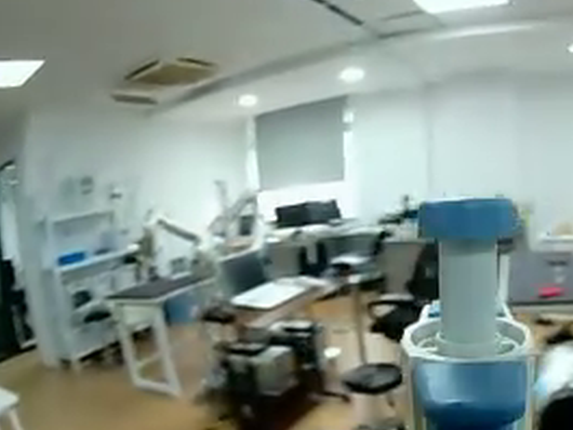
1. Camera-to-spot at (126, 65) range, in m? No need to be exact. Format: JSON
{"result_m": 3.8}
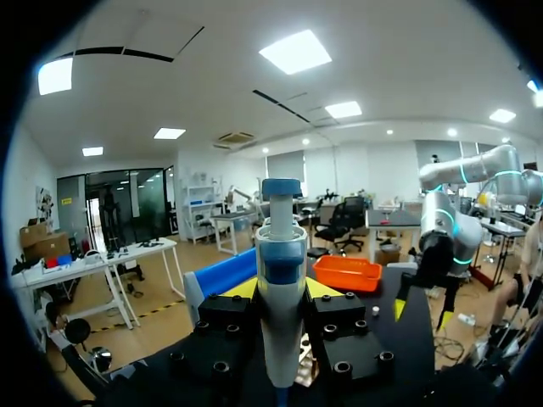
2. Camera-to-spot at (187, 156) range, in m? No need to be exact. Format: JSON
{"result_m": 4.5}
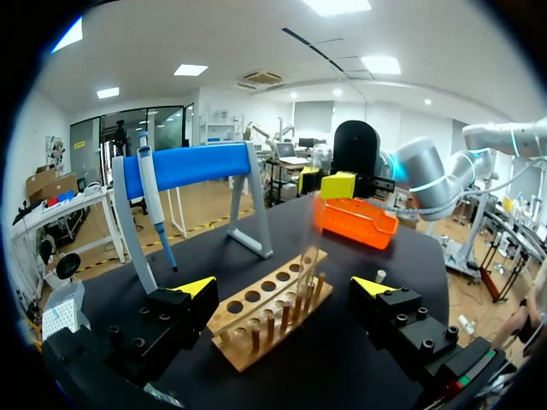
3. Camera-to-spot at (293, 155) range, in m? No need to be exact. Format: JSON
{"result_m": 2.5}
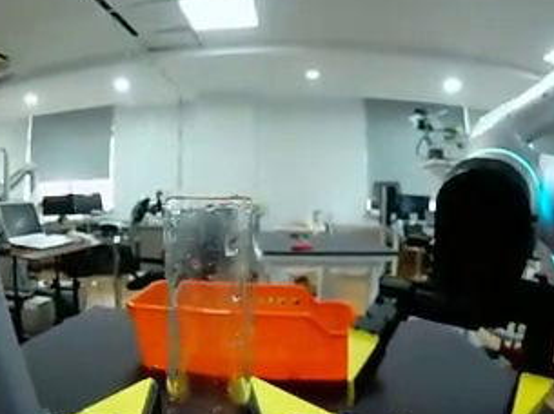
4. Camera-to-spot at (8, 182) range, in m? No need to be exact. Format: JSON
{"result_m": 2.5}
